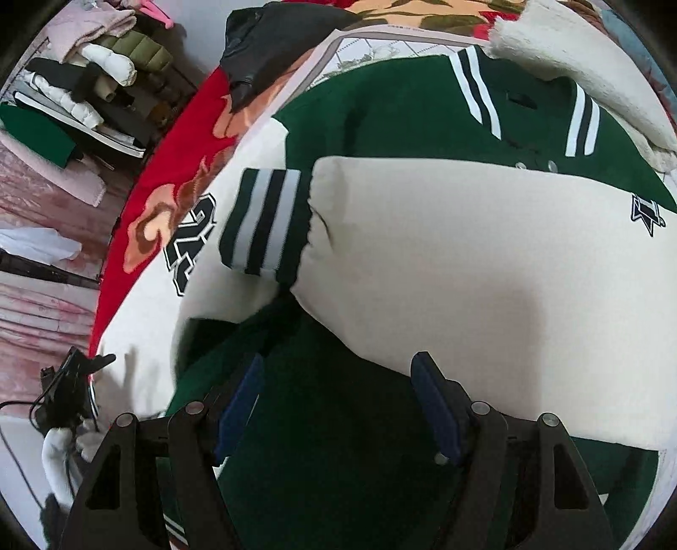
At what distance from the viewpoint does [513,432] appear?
0.056m

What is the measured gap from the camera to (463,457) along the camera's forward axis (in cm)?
5.2

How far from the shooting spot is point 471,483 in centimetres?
4.1

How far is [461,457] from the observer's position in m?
0.052

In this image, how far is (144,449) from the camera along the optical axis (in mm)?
50

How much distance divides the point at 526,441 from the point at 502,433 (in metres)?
0.011

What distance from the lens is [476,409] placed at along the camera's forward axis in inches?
2.55

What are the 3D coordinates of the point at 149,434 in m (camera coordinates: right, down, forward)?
(-0.057, 0.045, 0.053)

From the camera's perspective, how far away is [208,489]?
0.039 m

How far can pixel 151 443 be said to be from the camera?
0.051 meters

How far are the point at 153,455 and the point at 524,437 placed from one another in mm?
110

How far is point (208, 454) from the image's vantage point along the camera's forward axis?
0.052 metres

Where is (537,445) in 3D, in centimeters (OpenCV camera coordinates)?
(5.9, 4.8, 4.9)

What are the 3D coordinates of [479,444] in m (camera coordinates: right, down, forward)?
(0.036, 0.041, 0.051)
